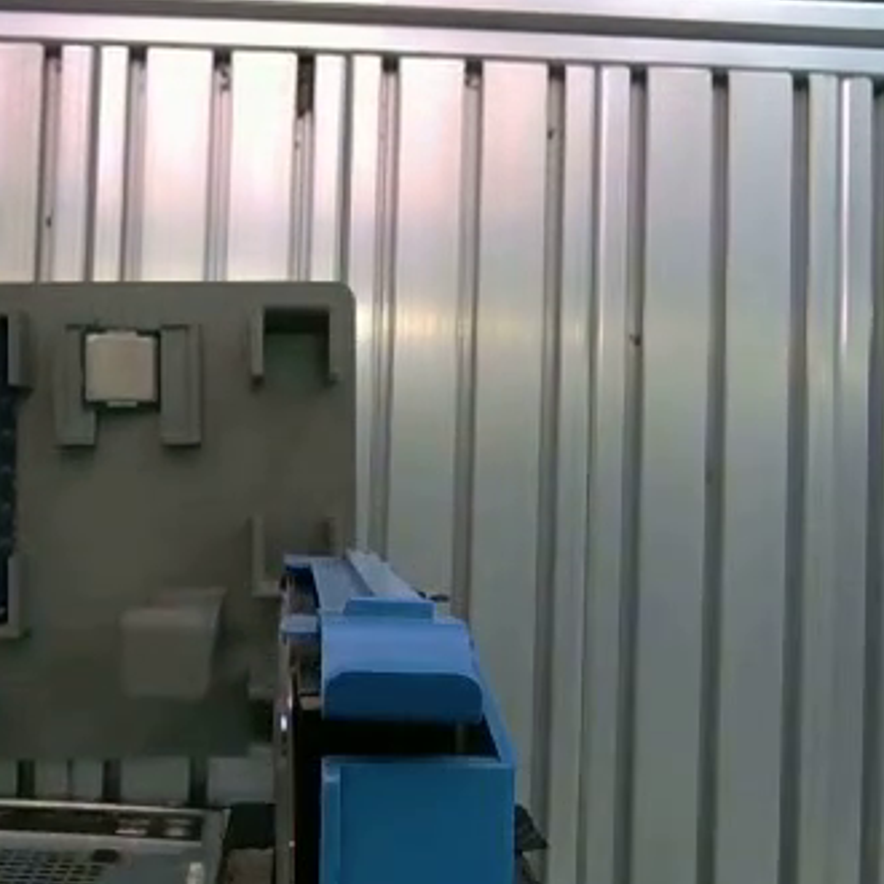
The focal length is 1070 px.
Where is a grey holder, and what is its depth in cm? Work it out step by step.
Position in the image: (127, 446)
Edge pixels: (127, 285), (127, 756)
Size in the image = 756 - 285 = 471 px
True size ≈ 21.6 cm
Depth = focal length * true size / size in the image = 1070 * 21.6 / 471 = 49.1 cm
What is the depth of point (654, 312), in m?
0.506
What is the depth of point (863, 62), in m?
0.510
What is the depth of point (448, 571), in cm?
49.9
